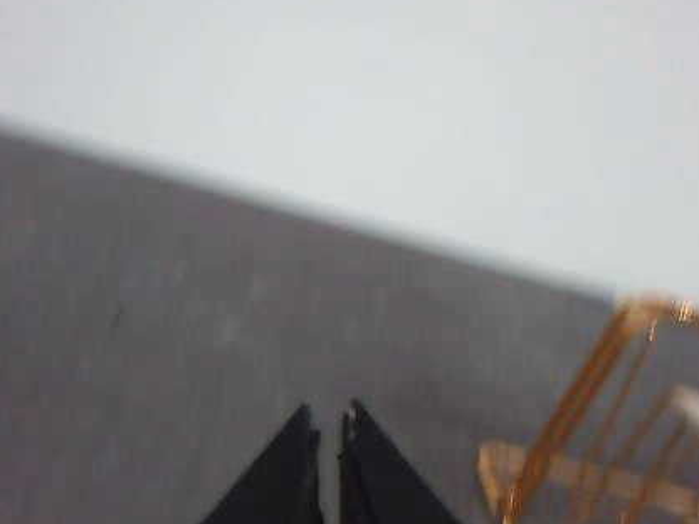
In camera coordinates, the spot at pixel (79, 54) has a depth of 0.714 metres.
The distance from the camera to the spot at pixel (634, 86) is 0.734 metres.
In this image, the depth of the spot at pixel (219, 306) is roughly 0.583 metres.
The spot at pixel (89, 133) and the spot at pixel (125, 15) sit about 0.123 metres from each other.
